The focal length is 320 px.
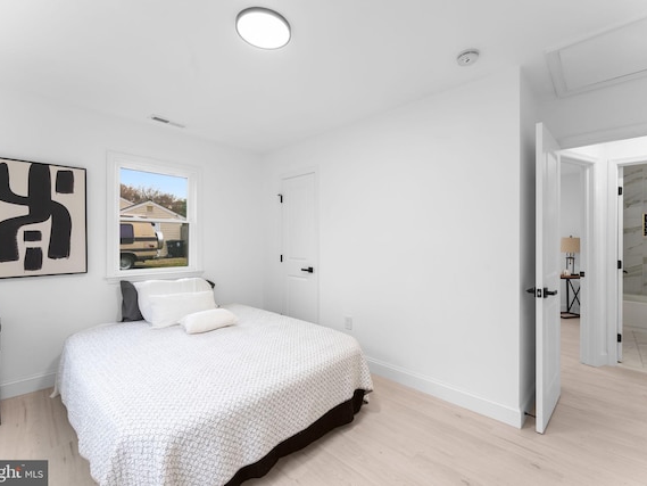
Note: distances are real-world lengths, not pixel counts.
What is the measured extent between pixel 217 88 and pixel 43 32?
40.8 inches

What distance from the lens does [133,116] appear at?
317 centimetres

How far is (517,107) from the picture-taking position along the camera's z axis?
2.18 metres

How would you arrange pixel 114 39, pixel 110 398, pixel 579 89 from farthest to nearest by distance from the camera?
pixel 579 89
pixel 114 39
pixel 110 398

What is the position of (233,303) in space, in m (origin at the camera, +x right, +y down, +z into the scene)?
(-1.12, 0.75, 3.99)

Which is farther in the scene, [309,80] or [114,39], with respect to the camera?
[309,80]

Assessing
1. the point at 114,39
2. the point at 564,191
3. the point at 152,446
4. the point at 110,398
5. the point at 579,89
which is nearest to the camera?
the point at 152,446

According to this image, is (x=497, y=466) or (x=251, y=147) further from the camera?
(x=251, y=147)

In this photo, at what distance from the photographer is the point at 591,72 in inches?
86.1

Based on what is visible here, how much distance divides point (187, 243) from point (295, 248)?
126cm

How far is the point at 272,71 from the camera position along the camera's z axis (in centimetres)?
231

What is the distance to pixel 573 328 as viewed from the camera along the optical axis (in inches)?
180

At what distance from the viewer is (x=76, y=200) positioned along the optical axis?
293 centimetres

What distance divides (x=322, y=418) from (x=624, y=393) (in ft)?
8.71

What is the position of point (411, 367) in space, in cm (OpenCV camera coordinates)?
(78, 111, 280)

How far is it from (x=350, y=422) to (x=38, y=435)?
2.10 m

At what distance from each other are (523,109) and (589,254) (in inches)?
79.1

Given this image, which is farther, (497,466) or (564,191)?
(564,191)

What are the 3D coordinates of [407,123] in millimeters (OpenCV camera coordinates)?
(754, -1065, 2802)

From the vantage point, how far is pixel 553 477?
5.60 feet

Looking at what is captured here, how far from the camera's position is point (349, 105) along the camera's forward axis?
287 centimetres

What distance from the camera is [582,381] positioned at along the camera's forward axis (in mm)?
2876

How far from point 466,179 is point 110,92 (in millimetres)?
2981
